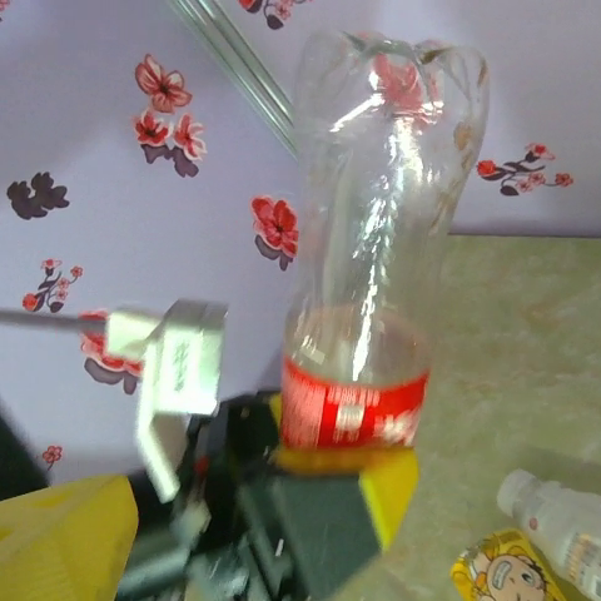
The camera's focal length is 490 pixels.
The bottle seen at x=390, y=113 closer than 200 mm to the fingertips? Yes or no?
yes
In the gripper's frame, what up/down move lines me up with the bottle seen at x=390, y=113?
up 61 mm
